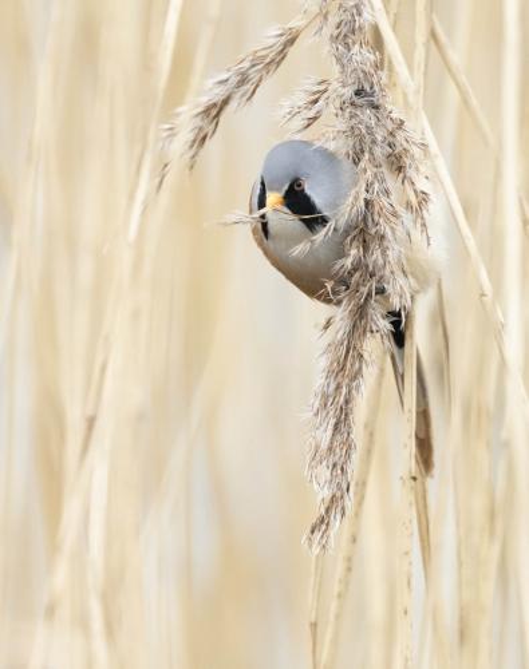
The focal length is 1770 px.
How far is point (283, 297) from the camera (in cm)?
84.6
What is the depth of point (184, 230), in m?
0.73
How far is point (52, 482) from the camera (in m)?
0.71
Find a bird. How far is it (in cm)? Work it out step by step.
Pixel: (306, 214)
Edge pixels: (271, 150), (431, 471)
Apparent size = sqrt((431 - 271)**2 + (471 - 150)**2) = 359 px
True size ~ 12.5 cm
Depth = focal length * true size / apparent size = 1770 * 12.5 / 359 = 61.6 cm
